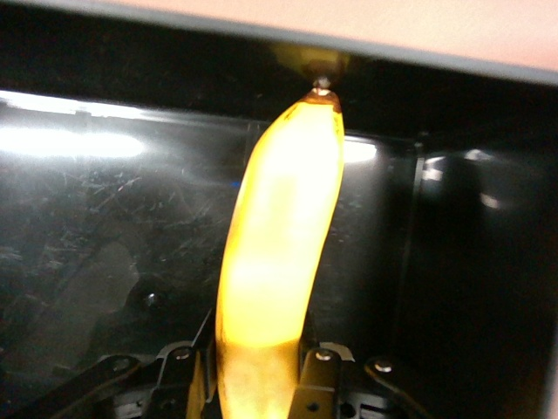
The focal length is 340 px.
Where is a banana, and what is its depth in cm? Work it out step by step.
Position in the image: (291, 182)
Edges: (227, 243), (317, 263)
Apparent span = sqrt((317 - 227)**2 + (263 - 243)**2) = 92 px
Actual span ~ 3.3 cm
Distance from the camera = focal length * actual span / apparent span = 340 * 3.3 / 92 = 12.2 cm
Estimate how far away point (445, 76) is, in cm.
11.5
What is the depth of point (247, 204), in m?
0.117
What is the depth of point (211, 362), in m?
0.128
